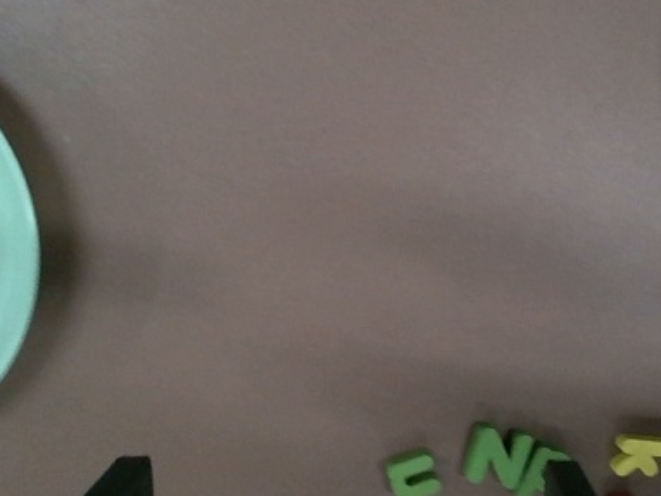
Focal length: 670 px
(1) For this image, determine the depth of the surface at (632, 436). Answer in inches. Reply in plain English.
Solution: 13.8 inches, roughly.
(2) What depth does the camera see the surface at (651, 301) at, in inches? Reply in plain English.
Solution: Somewhere near 13.5 inches.
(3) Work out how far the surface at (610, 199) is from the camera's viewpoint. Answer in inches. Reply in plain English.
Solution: Its depth is about 13.1 inches.
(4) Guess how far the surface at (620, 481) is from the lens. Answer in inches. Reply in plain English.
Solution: 14.2 inches from the camera.
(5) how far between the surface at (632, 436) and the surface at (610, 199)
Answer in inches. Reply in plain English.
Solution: About 5.2 inches.
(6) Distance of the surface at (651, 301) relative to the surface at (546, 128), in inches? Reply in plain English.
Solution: My estimate is 4.4 inches.
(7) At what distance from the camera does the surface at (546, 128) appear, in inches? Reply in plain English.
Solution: That's 12.7 inches.
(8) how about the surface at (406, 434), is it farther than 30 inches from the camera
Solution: Nope.
